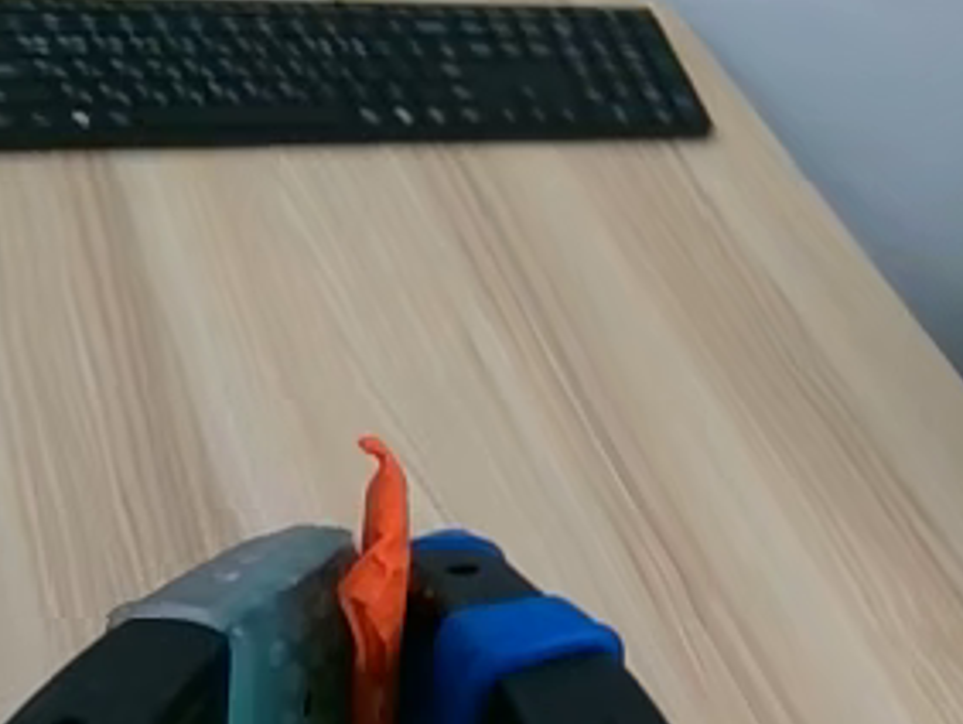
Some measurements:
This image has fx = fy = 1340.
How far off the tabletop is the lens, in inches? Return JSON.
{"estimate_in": 17.0}
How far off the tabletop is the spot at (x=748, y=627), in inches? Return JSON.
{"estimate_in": 0.0}
